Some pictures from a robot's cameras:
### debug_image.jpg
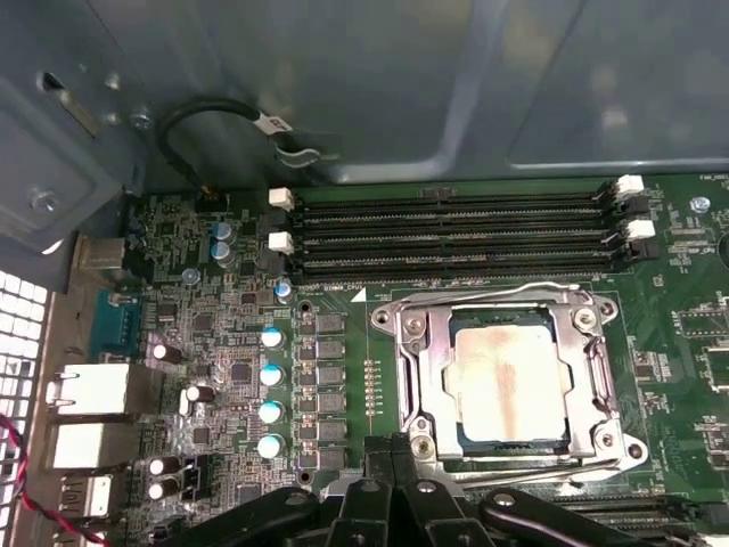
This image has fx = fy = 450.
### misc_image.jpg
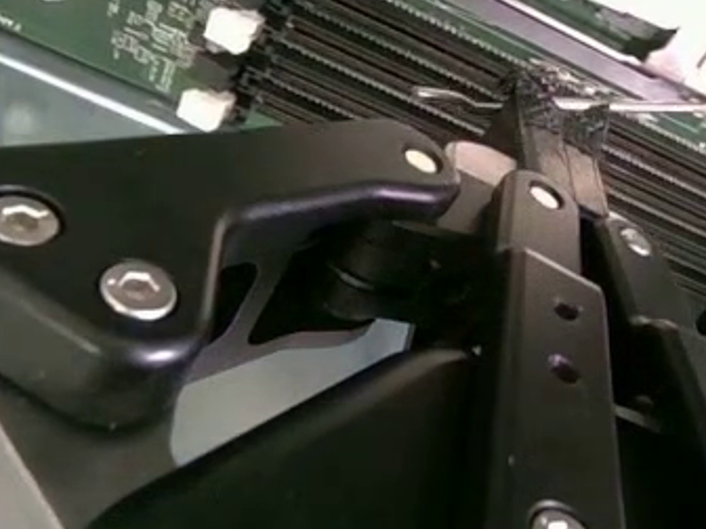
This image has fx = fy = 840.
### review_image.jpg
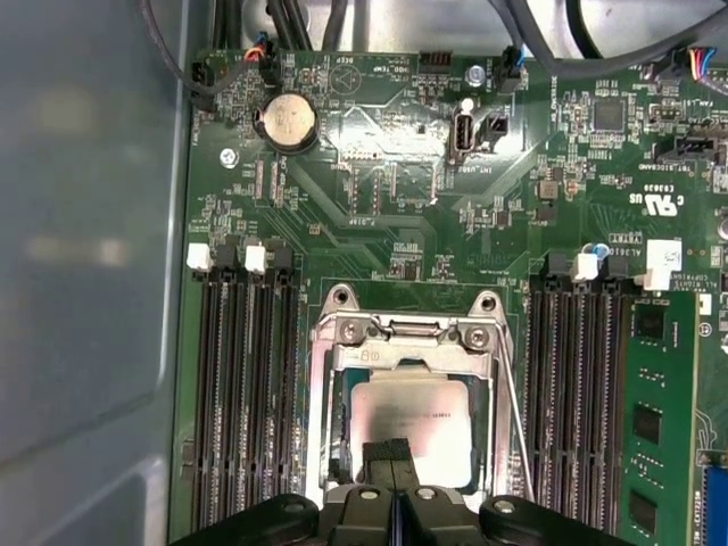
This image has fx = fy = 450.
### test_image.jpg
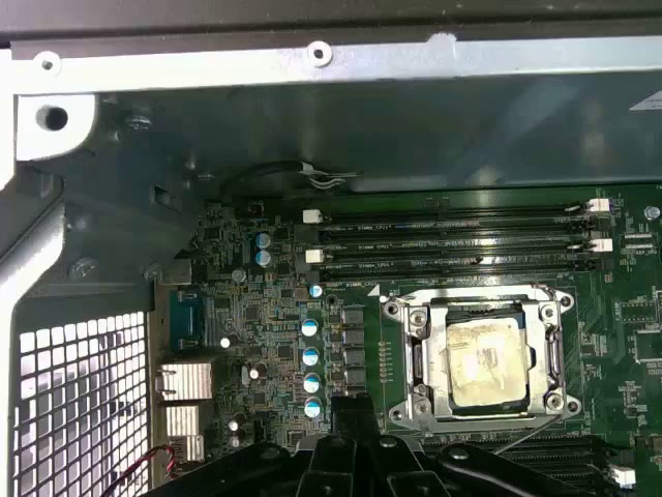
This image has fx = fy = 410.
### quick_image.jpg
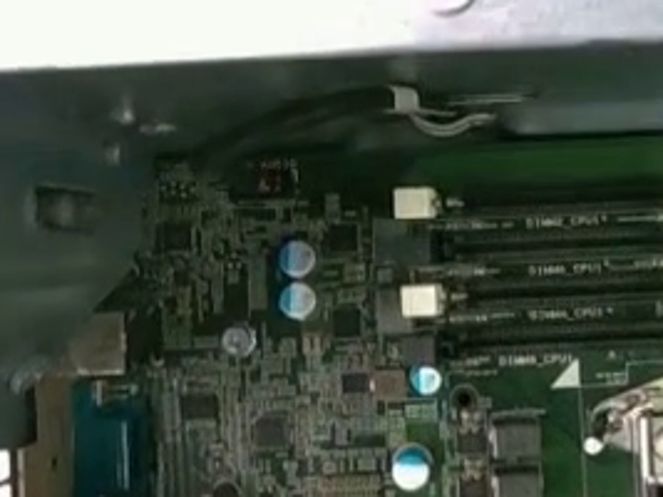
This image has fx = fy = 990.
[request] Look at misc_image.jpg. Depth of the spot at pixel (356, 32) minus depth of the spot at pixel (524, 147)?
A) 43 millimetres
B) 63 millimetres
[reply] A)
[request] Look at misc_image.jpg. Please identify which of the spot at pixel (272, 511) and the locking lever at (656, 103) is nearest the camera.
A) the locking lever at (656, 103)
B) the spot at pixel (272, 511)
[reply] B)
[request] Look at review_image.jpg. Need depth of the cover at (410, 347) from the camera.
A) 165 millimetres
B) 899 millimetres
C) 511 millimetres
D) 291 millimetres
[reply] A)
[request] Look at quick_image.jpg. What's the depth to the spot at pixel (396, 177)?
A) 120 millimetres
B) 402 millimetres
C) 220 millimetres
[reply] C)
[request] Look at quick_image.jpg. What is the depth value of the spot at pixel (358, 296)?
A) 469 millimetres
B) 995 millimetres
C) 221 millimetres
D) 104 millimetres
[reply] C)
